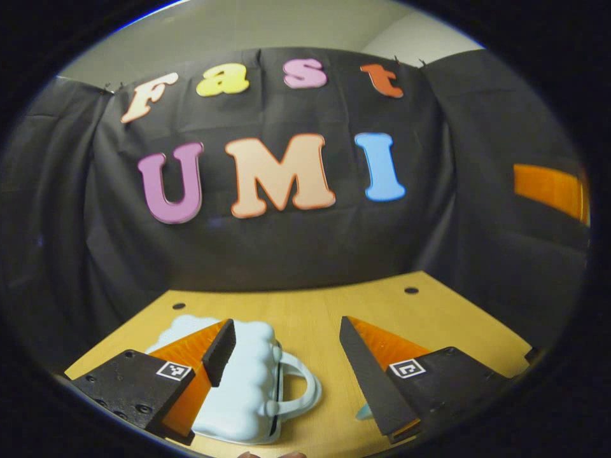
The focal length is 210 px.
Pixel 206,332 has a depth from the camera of 10.3 centimetres.
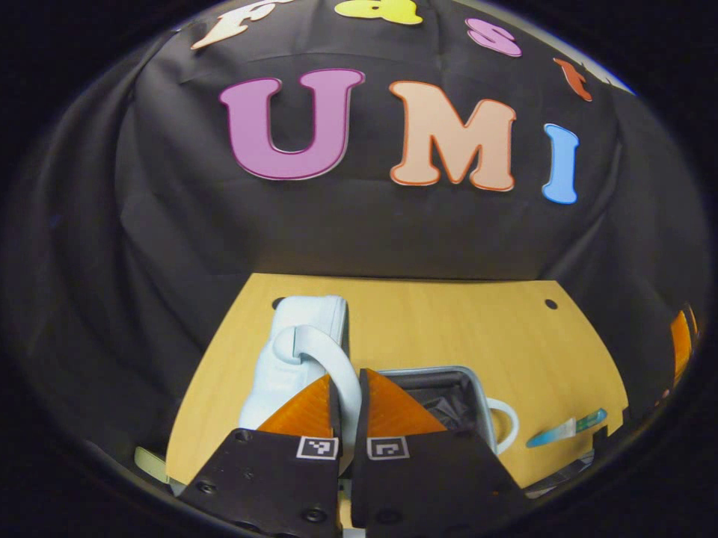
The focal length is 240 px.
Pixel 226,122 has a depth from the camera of 37.7 centimetres.
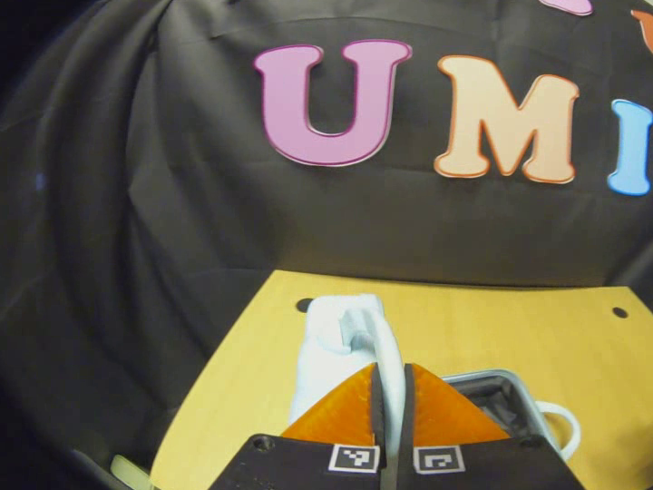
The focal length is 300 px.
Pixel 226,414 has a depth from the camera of 38.8 centimetres.
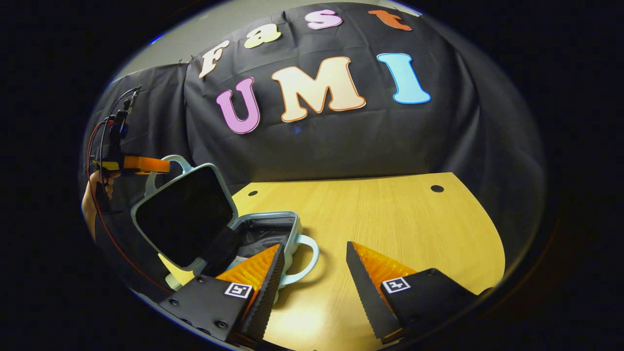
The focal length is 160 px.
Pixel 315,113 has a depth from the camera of 61.8 centimetres.
